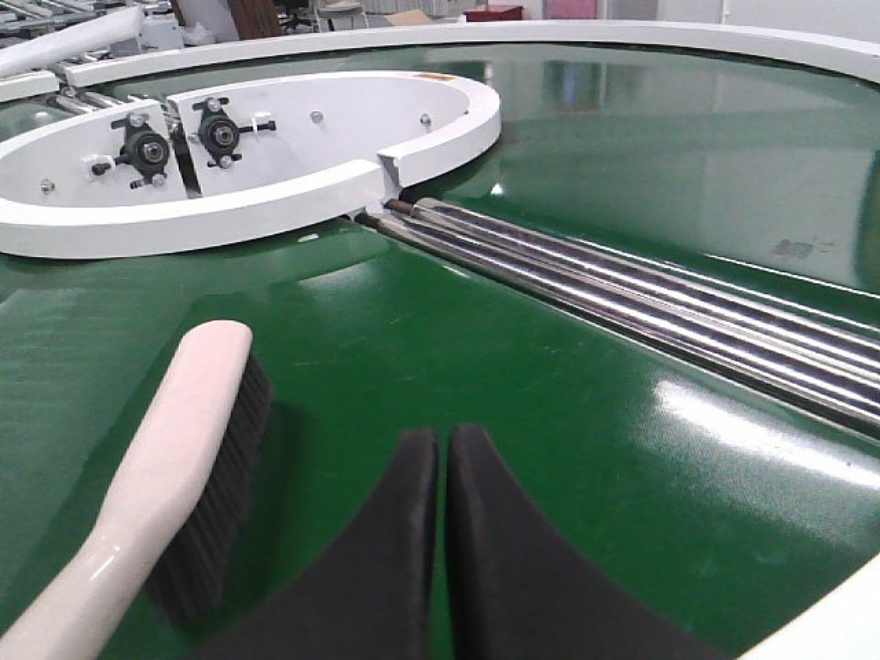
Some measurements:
If the robot shifts sideways to the camera's right, does it go toward or away from the steel rollers? toward
Nudging the steel rollers sideways with fingers on its left side in the camera's view: away from the gripper or toward the gripper? away from the gripper
